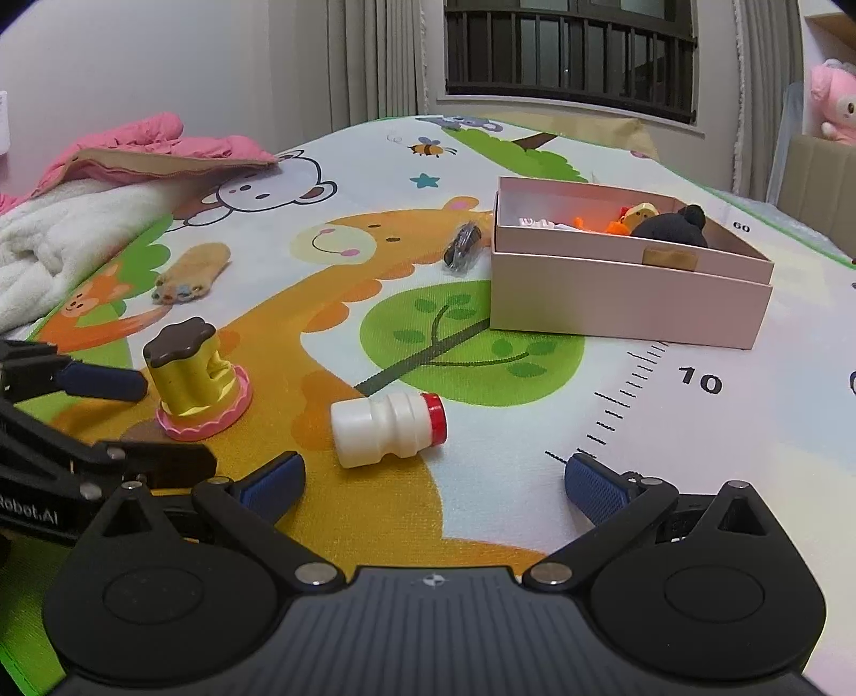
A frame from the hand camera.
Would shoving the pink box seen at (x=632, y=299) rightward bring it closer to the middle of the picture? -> no
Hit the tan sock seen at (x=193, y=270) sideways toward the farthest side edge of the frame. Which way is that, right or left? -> right
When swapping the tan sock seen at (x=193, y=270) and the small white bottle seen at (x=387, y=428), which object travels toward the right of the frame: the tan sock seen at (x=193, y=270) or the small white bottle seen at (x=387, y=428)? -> the tan sock
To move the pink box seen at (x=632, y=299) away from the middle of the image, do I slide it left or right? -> right
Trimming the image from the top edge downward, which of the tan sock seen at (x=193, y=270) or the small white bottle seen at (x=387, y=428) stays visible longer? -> the small white bottle
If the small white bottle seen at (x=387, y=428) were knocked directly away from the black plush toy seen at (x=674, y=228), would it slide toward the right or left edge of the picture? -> left
